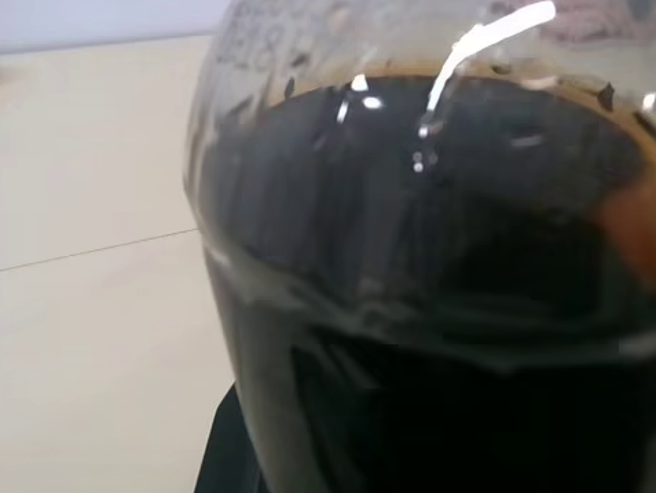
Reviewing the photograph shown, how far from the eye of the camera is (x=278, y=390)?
3.66 inches

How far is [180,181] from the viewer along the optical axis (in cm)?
28.8

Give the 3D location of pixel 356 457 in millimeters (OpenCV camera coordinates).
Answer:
(4, 31, 80)

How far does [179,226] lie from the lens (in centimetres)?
24.4

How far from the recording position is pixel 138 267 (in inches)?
8.55

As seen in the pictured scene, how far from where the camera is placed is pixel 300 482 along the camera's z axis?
7.4 cm

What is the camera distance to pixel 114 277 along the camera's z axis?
213 mm

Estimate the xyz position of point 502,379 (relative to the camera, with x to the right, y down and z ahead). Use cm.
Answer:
(3.2, 2.4, 9.7)

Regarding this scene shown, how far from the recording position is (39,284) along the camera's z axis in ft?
0.696

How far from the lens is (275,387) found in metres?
0.094

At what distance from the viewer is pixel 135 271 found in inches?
8.49

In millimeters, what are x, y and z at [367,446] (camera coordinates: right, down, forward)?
(6, 30, 81)
